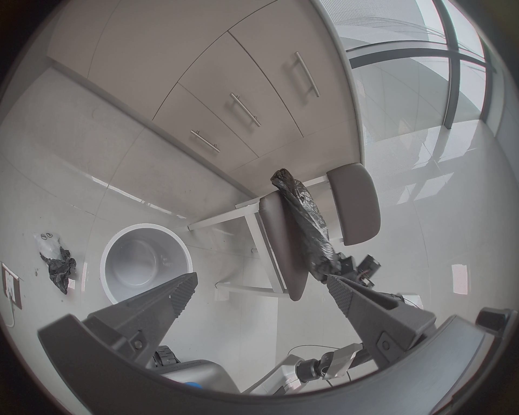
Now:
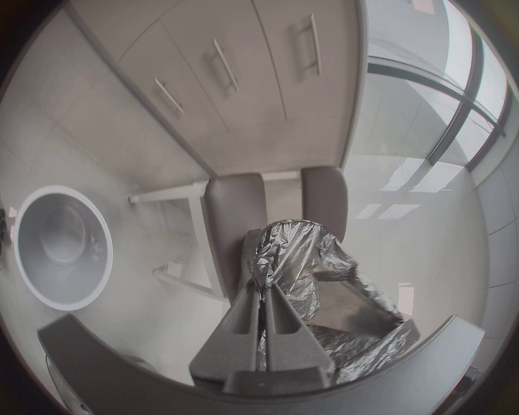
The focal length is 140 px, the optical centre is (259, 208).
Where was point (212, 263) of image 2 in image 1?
[270, 265]
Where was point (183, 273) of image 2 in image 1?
[241, 282]
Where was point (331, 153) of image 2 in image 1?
[349, 152]
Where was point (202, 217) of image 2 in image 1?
[258, 229]
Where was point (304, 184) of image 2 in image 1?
[332, 185]
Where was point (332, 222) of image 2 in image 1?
[366, 215]
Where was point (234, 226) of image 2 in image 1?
[283, 231]
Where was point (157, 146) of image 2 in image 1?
[201, 180]
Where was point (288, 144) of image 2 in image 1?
[311, 155]
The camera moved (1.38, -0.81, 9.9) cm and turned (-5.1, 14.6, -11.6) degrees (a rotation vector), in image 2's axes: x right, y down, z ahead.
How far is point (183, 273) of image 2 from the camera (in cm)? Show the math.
Same point in image 1: (241, 282)
Lens distortion: too large to triangulate
Estimated depth ≈ 67.1 cm
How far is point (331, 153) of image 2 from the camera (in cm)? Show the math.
Same point in image 1: (349, 152)
Lens distortion: too large to triangulate
Estimated depth ≈ 52.4 cm
